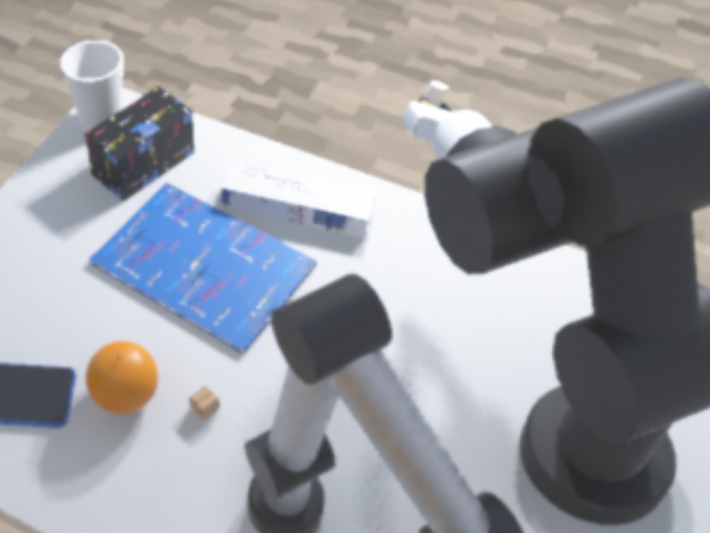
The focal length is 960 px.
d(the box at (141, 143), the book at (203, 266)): 0.17 meters
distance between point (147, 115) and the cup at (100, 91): 0.07 meters
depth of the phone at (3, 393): 0.99 meters
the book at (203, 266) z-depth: 1.11 meters
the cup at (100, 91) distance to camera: 1.17 meters
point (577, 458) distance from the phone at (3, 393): 0.58 meters
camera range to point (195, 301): 1.08 meters
